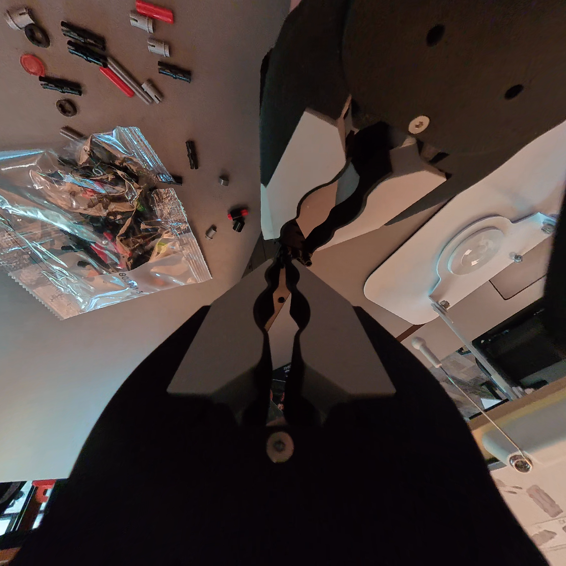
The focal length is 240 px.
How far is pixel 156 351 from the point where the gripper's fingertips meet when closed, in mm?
95

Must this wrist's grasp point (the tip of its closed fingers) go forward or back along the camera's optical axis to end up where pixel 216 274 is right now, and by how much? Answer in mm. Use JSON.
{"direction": "forward", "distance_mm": 70}

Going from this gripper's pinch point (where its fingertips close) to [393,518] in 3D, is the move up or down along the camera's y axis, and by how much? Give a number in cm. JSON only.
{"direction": "down", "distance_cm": 5.5}

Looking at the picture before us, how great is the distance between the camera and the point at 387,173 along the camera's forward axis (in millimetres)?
99

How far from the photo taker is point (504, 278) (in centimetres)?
33.3

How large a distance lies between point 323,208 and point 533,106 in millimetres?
142

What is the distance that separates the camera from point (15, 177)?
5.40 inches

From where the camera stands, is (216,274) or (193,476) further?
(216,274)

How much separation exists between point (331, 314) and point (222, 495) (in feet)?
0.204

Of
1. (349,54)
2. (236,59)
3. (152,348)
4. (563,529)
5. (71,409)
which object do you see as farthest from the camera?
(71,409)

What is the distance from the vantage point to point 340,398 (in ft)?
0.211

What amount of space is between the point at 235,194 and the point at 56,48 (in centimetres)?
11.0

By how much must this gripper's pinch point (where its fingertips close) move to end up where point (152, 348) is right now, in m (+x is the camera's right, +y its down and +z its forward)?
(-0.146, 0.088, 0.113)

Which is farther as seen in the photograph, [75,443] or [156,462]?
[75,443]

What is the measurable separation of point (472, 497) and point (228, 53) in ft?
0.655

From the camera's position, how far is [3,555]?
892 mm

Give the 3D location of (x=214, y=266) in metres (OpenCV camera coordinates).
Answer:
(-0.062, -0.015, 0.216)

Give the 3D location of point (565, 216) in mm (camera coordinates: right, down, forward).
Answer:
(44, -10, 37)

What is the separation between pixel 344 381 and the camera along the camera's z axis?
0.067 meters

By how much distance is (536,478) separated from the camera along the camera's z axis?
0.160 metres

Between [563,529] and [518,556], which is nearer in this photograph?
[518,556]

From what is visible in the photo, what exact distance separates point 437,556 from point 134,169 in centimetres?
20.1

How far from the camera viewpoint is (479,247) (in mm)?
262

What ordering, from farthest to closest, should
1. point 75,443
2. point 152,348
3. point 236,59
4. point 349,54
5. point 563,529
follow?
point 75,443 → point 152,348 → point 563,529 → point 236,59 → point 349,54

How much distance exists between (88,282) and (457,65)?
0.783ft

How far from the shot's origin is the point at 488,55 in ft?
0.192

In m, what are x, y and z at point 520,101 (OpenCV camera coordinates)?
(0.068, -0.052, 0.068)
